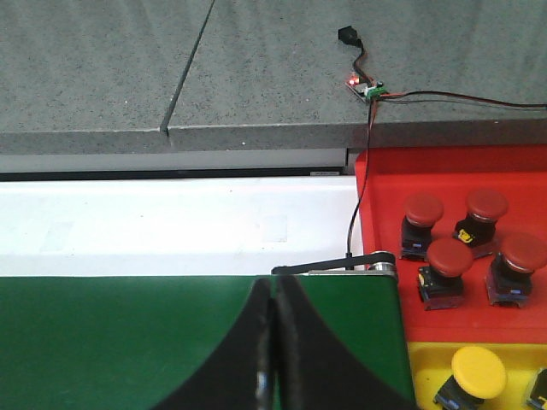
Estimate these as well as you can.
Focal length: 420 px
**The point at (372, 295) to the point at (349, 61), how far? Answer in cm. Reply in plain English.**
The distance from the point at (372, 295) to the point at (349, 61) is 33.8 cm.

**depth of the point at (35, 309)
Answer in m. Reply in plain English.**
The camera is separated from the point at (35, 309) by 0.390 m.

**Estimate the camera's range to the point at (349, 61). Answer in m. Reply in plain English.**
From where the picture was taken, the point at (349, 61) is about 0.569 m away.

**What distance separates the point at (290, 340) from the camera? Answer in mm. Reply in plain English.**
The point at (290, 340) has a depth from the camera of 81 mm.

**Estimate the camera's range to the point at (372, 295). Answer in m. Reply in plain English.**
In this image, the depth of the point at (372, 295) is roughly 0.364 m.

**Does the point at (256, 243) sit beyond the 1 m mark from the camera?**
no

